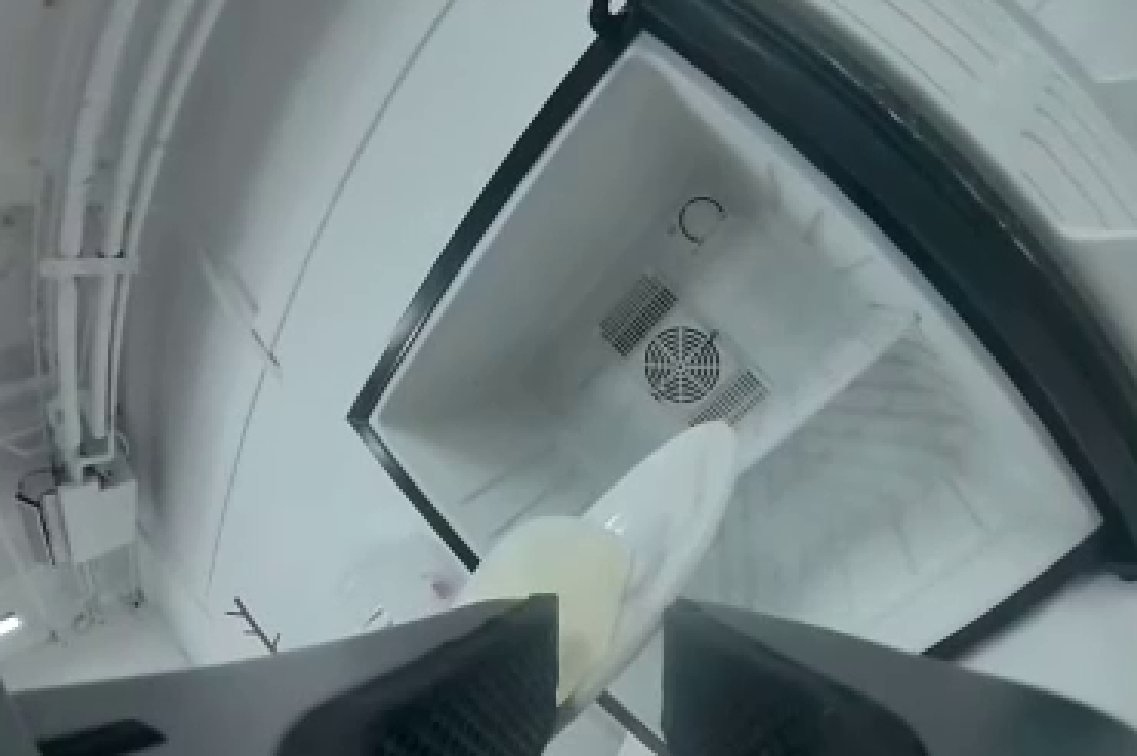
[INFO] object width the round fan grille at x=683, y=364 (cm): 8.0
